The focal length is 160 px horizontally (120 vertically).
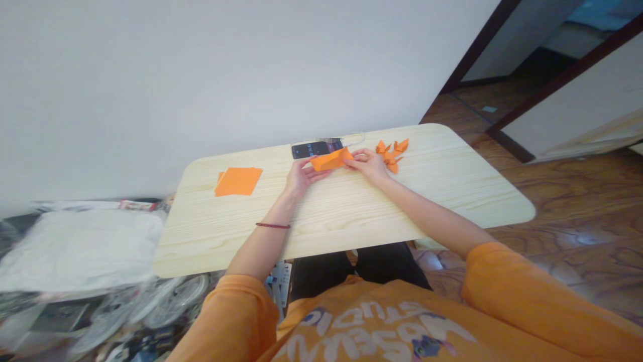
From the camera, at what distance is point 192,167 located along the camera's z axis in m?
0.455

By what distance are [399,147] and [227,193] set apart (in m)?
0.468

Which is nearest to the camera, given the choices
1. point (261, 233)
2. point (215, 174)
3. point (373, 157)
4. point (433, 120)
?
point (261, 233)

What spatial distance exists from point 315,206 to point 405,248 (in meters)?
0.309

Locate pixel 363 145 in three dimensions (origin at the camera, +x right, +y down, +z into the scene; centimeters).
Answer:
(11.0, -14.2, 45.8)

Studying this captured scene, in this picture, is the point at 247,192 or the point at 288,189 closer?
the point at 288,189

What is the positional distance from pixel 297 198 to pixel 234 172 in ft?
0.766

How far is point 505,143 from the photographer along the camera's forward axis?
4.157 ft

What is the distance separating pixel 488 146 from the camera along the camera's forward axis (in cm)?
131.4

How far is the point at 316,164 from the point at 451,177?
322 millimetres

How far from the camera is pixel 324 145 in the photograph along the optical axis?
45.8 centimetres

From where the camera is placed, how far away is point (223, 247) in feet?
1.057

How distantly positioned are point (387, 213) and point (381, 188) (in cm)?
7.0

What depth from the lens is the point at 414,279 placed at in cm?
38.2

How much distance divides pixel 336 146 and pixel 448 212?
324mm

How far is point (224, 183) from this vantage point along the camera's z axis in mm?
420

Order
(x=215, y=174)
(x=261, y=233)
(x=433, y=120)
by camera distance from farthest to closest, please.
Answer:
(x=433, y=120), (x=215, y=174), (x=261, y=233)

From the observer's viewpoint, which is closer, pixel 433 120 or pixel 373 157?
pixel 373 157

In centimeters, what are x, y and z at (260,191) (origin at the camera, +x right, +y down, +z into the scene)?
(-16.0, 3.0, 39.9)

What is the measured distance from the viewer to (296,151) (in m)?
0.453

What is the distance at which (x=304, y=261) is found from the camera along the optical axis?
1.391 feet

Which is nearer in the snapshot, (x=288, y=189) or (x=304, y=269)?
(x=288, y=189)

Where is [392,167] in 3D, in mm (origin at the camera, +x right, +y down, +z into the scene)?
(168, -51, 396)
